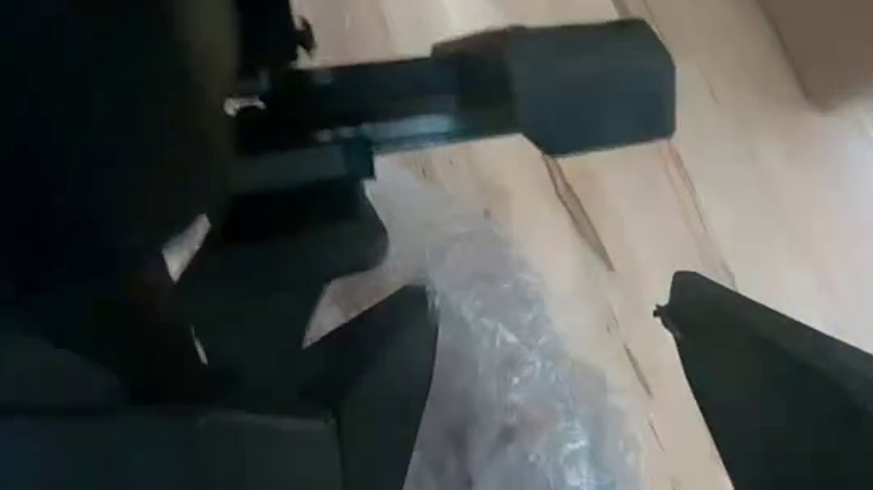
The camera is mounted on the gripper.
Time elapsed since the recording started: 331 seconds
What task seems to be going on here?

The gripper seems to be handling or reaching for clear plastic wrap on a wooden surface.

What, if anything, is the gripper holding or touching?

Possibly the clear plastic, but contact isn't clear

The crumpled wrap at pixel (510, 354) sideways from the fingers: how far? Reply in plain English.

It comes to 0.8 cm to the left.

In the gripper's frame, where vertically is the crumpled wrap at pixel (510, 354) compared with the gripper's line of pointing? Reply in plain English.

8.6 cm down relative to the gripper axis.

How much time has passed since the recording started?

331 seconds

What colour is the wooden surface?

Light tan

